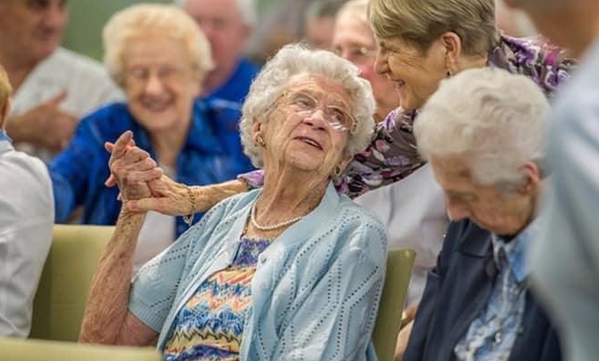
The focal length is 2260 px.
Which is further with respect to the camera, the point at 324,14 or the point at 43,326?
the point at 324,14

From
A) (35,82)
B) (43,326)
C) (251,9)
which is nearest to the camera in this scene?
(43,326)

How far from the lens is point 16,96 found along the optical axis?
941cm

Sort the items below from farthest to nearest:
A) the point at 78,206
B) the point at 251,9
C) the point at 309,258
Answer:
the point at 251,9 → the point at 78,206 → the point at 309,258

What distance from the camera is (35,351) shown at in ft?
14.2

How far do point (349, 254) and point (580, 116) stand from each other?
2.61 meters

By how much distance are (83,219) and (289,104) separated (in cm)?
246

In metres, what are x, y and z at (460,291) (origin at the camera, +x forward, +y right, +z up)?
(4.50, 0.32, -0.22)

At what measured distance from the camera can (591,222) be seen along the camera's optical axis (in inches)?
91.9

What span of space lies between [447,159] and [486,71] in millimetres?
299

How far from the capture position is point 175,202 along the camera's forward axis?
214 inches

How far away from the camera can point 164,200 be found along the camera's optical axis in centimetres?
540

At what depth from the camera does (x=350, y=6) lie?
7.44 m

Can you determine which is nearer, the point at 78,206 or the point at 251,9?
the point at 78,206

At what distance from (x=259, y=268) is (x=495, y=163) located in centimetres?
109

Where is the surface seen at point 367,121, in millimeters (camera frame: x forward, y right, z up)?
(5412, 163, 142)

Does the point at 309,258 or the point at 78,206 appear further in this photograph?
the point at 78,206

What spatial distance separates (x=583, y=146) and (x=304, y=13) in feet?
34.2

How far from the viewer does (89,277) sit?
578cm

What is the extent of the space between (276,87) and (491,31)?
22.3 inches

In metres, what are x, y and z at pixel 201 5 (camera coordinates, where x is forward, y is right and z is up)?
(11.44, -0.50, 0.89)

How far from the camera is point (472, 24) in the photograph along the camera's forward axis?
17.2 ft

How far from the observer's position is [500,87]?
421 centimetres
